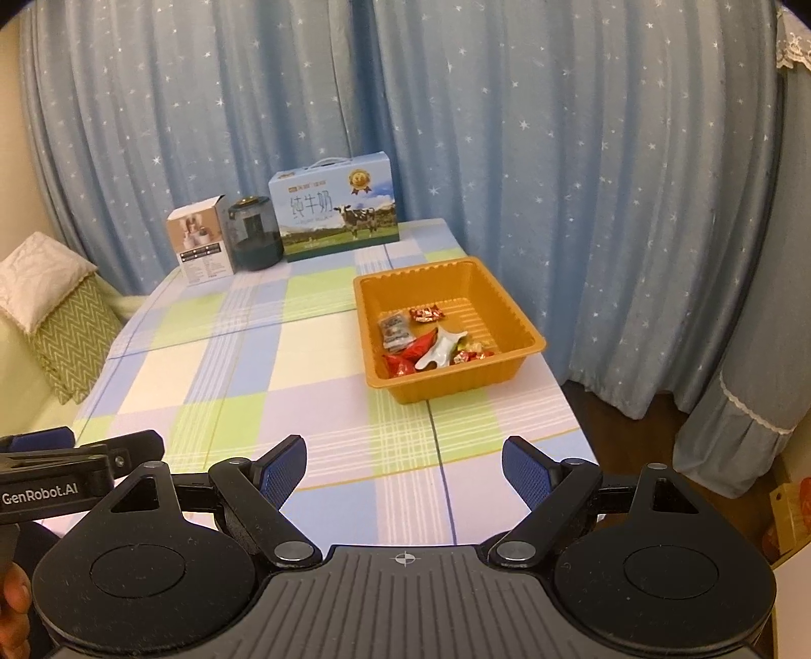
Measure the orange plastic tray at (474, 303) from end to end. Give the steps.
Actual span: about 22.0 cm
Endpoints: (361, 344), (523, 313)
Span in the image = sqrt((523 - 361)^2 + (344 - 313)^2) = 165 px
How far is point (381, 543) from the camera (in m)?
0.339
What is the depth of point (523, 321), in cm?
48.3
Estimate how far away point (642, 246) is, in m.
0.975
